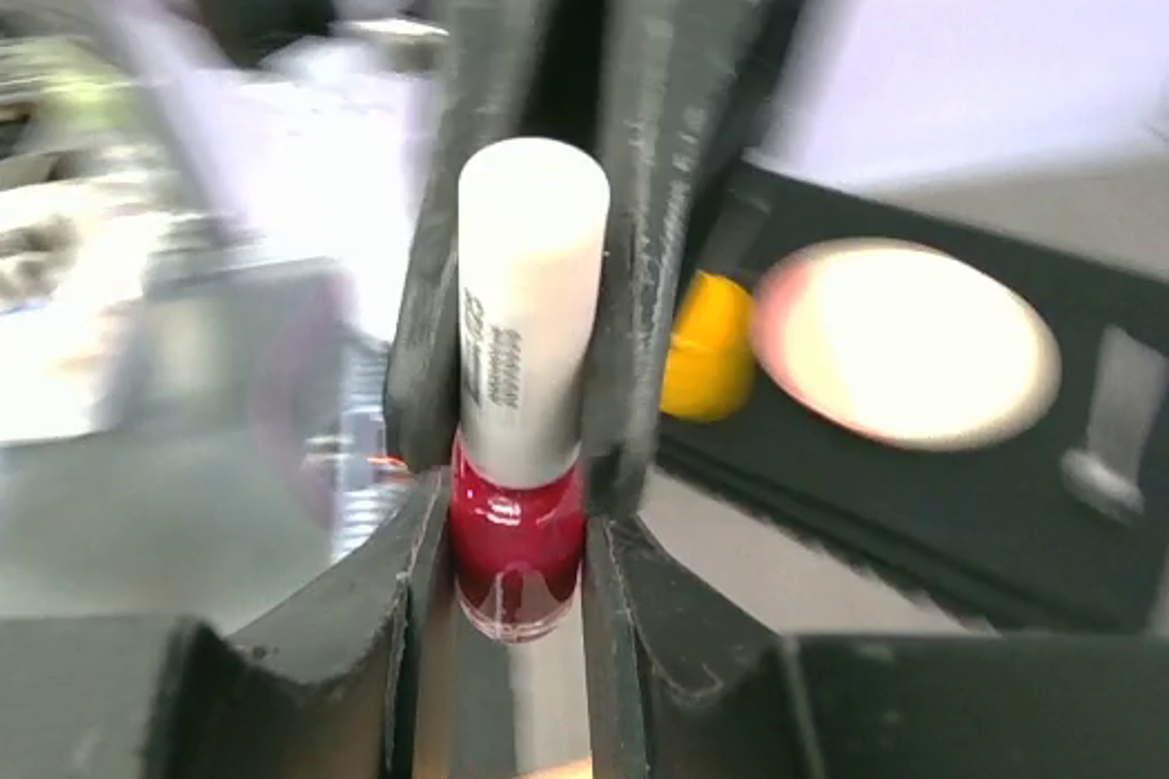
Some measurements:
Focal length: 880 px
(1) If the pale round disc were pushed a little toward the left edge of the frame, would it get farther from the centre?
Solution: no
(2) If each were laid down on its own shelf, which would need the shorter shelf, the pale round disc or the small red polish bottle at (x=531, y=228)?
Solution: the small red polish bottle
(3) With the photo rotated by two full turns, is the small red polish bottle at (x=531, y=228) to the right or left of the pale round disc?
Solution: left
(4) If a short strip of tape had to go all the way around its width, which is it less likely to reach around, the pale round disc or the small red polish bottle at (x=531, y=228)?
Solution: the pale round disc
